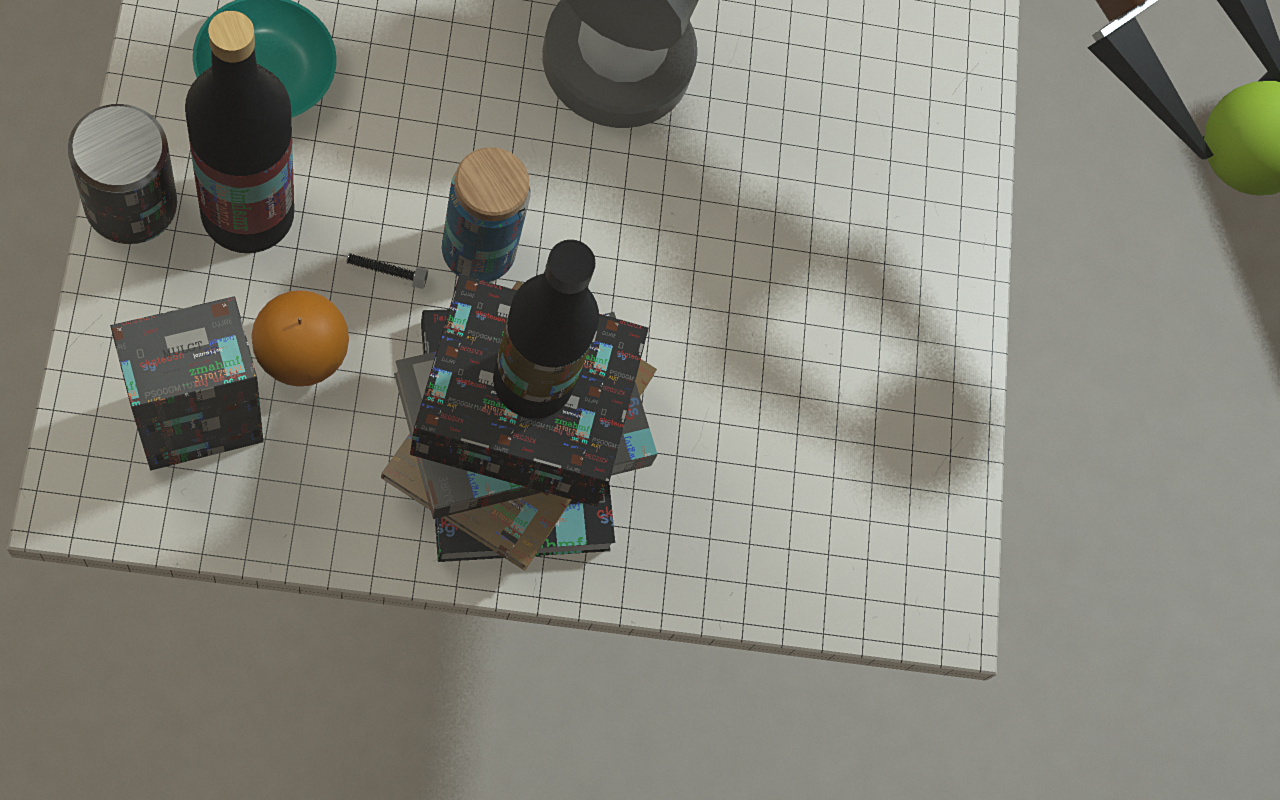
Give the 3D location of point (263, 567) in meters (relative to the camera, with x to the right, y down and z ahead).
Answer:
(-0.292, 0.130, 1.485)

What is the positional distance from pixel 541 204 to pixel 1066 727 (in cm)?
120.1

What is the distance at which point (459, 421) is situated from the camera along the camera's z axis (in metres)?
1.396

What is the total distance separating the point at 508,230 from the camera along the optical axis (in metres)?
1.487

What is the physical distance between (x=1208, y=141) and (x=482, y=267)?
56.8 centimetres

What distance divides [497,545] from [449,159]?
1.145 feet

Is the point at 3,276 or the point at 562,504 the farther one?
the point at 3,276

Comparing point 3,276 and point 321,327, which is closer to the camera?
point 321,327

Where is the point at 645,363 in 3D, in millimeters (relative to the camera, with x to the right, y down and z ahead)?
(4, -29, 1540)

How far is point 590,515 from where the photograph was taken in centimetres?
150.9

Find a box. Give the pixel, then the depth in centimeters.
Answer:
(190, 382), 135.5 centimeters

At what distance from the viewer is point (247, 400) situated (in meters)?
1.406

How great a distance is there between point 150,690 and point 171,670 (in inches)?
1.32

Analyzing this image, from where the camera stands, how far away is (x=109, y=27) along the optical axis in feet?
8.370

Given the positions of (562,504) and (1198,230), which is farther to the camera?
(1198,230)

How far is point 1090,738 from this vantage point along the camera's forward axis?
2457 mm

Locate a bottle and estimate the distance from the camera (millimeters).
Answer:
(548, 334), 1259 millimeters

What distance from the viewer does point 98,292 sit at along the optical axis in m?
1.533

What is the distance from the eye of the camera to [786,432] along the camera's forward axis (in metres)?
1.587
